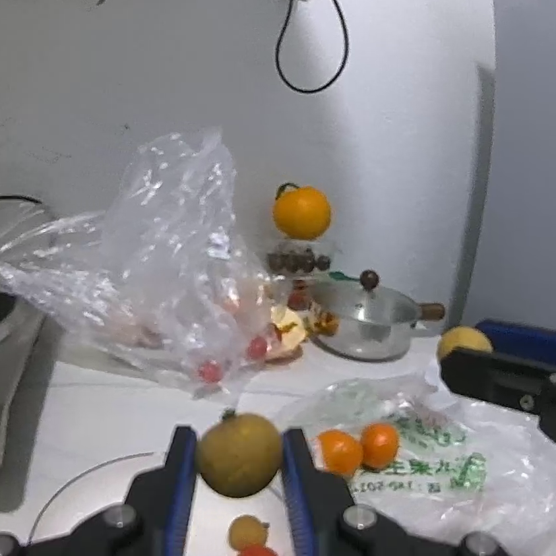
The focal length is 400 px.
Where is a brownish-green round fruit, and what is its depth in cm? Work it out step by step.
Location: (239, 455)
Endpoints: (209, 486), (272, 423)
Span in pixels = sqrt((272 - 209)^2 + (486 - 423)^2) = 89 px
Real span ≈ 2.5 cm
Depth = focal length * real span / span in pixels = 400 * 2.5 / 89 = 11.2 cm
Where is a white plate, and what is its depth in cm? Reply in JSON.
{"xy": [55, 507], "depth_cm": 23.9}
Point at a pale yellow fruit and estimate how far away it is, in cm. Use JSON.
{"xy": [463, 343], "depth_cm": 14.0}
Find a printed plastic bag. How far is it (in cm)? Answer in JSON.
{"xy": [436, 475], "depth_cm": 32.3}
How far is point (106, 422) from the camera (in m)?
0.377
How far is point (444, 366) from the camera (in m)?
0.139
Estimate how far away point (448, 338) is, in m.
0.147
